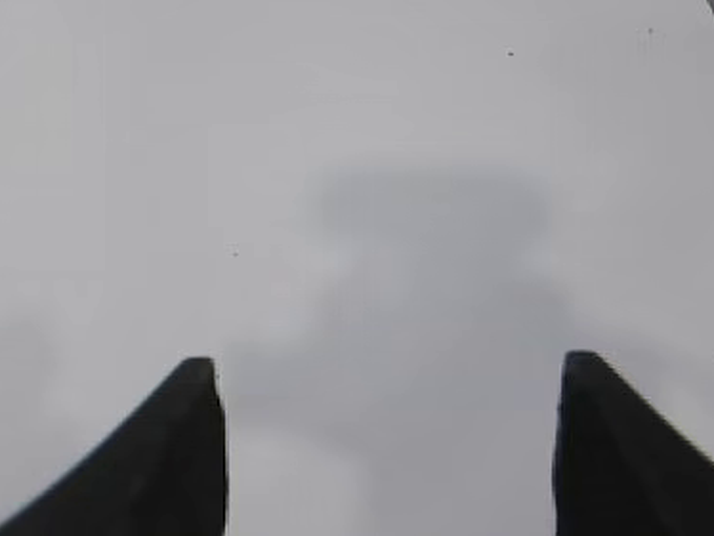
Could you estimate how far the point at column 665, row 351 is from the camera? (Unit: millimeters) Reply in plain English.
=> Approximately 363 millimetres.
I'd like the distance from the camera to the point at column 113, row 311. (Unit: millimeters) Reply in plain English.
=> Roughly 370 millimetres.
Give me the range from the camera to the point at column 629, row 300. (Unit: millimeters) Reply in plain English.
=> Approximately 375 millimetres.
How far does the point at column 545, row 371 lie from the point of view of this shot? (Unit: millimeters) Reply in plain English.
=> It's roughly 357 millimetres from the lens.
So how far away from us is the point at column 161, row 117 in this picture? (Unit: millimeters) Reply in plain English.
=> Roughly 425 millimetres.
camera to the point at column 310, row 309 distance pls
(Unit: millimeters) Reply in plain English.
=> Looks like 371 millimetres.
